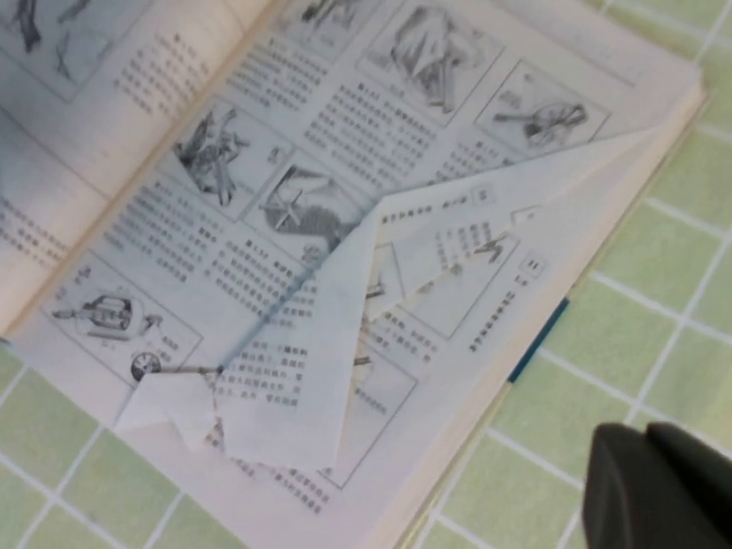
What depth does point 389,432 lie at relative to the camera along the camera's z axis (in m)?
0.277

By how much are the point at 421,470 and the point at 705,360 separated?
0.412 feet

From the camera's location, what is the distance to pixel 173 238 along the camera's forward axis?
30.5cm

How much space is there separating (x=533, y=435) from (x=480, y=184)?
4.24 inches

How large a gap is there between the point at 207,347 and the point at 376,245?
84 mm

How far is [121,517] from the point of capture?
0.986ft

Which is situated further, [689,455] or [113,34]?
[113,34]

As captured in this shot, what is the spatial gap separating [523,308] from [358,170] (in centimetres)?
9.2

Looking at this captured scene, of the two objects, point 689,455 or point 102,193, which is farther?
point 102,193

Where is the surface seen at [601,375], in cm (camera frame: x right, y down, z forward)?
(9.9, 3.6, 29.2)

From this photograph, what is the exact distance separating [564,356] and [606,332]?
0.067 ft

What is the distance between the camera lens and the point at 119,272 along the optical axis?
1.002 ft

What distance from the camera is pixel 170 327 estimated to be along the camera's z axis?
0.297 metres

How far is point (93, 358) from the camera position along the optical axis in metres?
0.297

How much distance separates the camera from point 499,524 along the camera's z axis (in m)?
0.284

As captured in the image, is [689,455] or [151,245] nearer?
[689,455]

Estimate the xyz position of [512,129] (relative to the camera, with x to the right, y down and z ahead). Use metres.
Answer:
(0.064, -0.069, 0.301)

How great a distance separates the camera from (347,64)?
0.313 meters

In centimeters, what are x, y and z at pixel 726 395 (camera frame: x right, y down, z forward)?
(14.7, 4.3, 28.4)

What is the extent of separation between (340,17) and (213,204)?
10.3 cm

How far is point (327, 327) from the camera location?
0.290 metres
